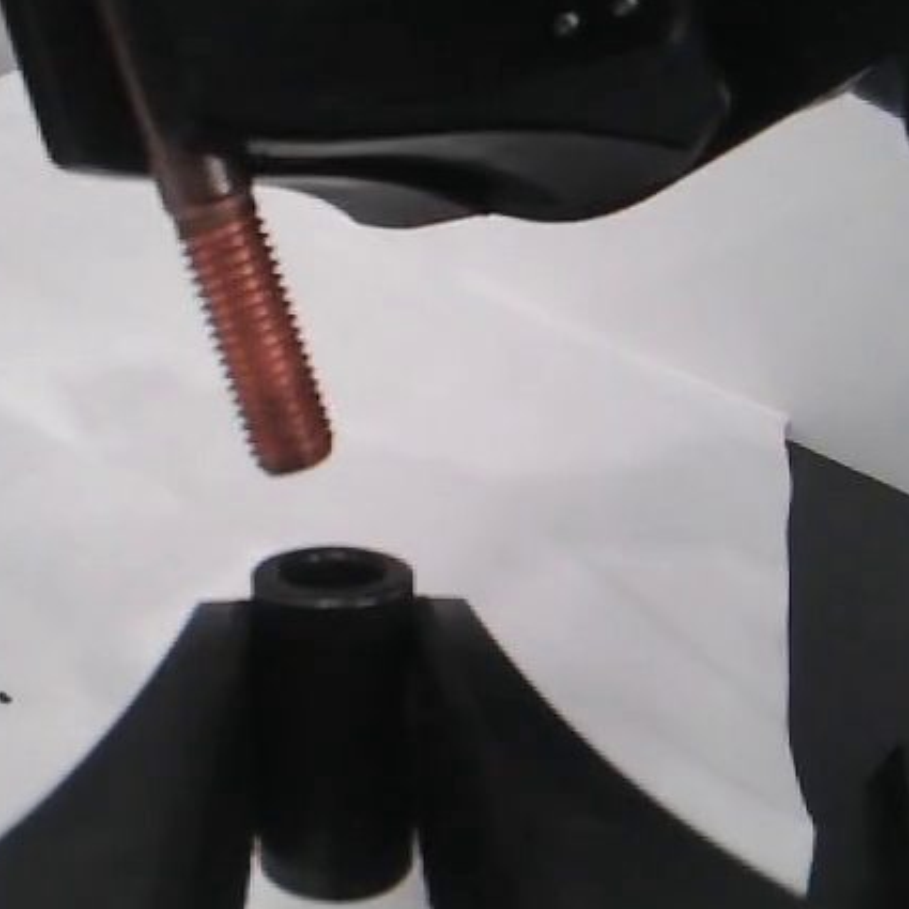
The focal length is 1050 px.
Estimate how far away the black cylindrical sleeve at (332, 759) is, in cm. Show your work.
Real size ≈ 3.6 cm
Opposite edges: (332, 546), (332, 901)
Size in pixels = 901 − 546 = 355 px
Distance from the camera = focal length × real size ÷ size in pixels = 1050 × 3.6 ÷ 355 = 10.6 cm
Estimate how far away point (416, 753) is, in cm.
10.6
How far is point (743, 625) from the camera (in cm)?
46.1
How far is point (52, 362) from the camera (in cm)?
46.6
